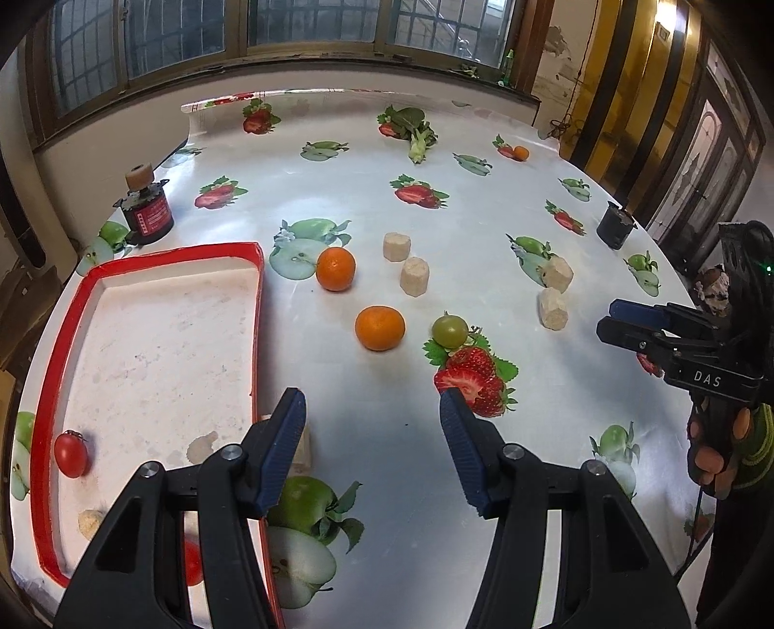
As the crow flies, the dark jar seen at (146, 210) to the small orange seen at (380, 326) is 11.3 inches.
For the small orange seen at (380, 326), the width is 1.4 inches.
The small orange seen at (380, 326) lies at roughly 8.1 inches from the camera.
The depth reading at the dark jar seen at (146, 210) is 9.7 inches.
